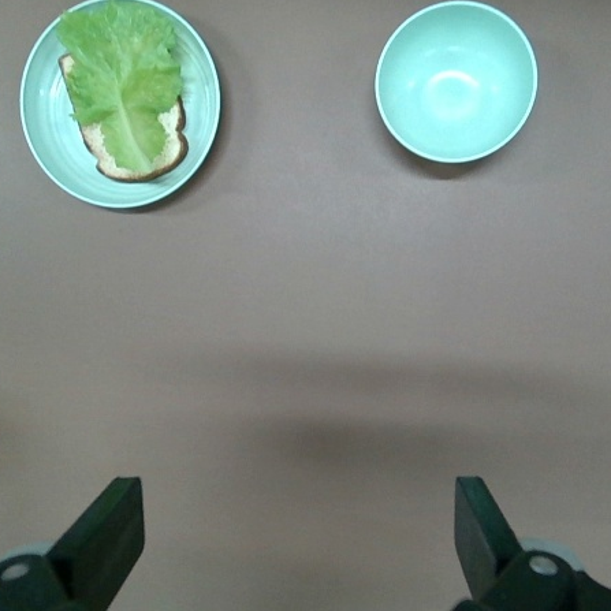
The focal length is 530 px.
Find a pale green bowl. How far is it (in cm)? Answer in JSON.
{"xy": [455, 77], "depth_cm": 48.6}
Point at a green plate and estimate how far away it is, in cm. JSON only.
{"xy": [51, 131], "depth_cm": 51.9}
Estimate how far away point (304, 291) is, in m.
0.521
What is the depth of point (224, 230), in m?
0.524
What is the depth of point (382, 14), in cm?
49.8
